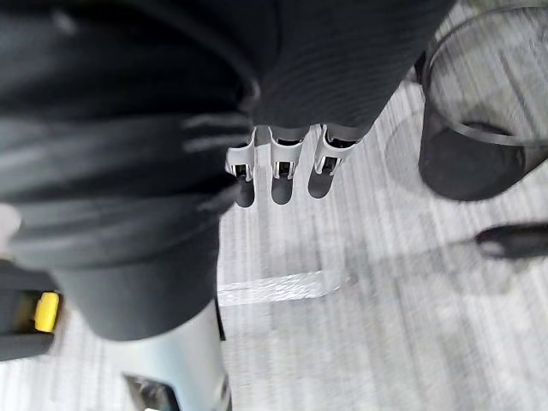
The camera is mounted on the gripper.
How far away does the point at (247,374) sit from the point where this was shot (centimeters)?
about 59.6 cm
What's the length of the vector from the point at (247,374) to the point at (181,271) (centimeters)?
about 64.1 cm
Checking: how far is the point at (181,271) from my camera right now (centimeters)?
about 6.1 cm
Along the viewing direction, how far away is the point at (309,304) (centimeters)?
about 58.2 cm
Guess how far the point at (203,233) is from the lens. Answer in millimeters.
about 63 mm
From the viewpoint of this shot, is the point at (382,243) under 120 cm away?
yes
